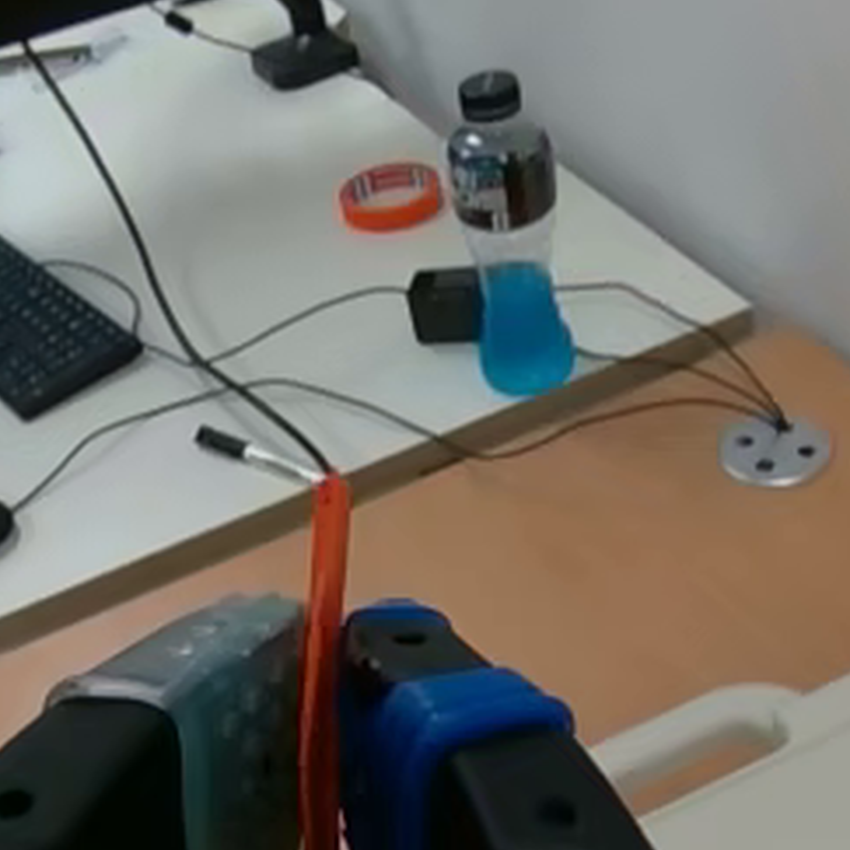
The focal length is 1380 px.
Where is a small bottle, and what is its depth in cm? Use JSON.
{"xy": [501, 152], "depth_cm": 87.2}
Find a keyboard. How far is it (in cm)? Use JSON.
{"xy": [22, 330], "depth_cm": 116.1}
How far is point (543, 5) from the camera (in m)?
1.167
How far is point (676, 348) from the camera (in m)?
1.019
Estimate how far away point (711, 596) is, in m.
0.839
